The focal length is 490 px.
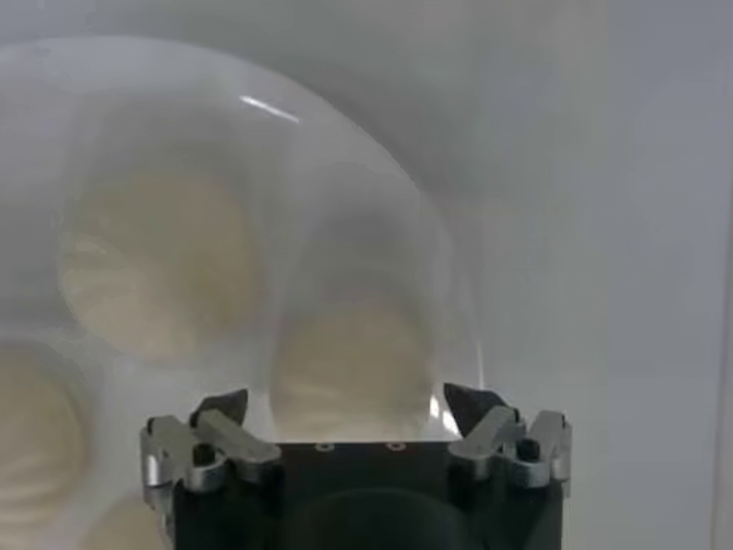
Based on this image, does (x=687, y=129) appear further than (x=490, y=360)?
Yes

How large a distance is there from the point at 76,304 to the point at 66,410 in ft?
0.16

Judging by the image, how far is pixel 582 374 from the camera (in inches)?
12.05

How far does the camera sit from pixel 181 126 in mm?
207

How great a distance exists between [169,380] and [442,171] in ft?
0.58

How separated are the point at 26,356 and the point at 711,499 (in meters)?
0.42

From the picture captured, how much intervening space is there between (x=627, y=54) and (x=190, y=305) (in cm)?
29.7

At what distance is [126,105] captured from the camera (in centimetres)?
19.7

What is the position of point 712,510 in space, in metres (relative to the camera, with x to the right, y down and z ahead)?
(0.232, 0.158, 0.346)

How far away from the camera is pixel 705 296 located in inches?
13.37

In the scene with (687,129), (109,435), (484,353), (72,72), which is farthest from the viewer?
(687,129)

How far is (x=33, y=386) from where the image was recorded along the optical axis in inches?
7.75

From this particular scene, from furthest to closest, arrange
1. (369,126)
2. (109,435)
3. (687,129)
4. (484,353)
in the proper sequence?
(687,129) > (484,353) > (369,126) > (109,435)

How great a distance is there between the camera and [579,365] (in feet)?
1.00

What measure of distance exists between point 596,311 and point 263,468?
0.24m

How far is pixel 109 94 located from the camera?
0.19 m

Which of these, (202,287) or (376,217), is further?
(376,217)

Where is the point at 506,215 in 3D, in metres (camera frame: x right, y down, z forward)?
(0.078, -0.033, 0.286)

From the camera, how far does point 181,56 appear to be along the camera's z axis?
0.20m

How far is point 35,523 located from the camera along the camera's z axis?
19.0cm

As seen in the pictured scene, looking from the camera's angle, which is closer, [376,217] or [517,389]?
[376,217]

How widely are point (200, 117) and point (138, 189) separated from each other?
41 mm

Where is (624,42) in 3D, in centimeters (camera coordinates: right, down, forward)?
(15.7, -14.1, 31.4)
